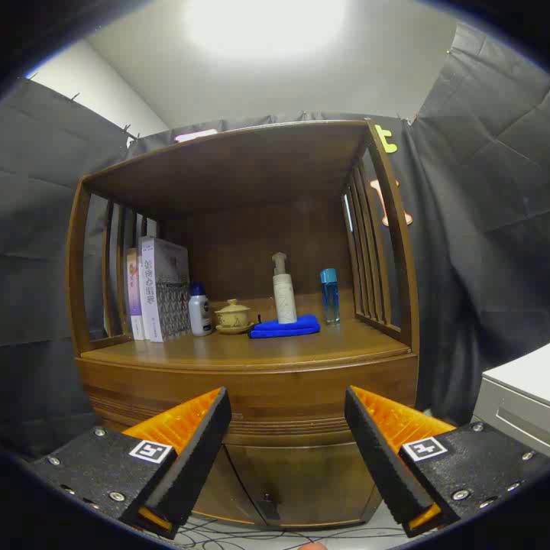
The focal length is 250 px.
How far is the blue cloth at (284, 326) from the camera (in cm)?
50.0
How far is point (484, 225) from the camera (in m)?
0.788
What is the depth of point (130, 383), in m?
0.298
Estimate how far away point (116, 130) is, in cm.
113.1
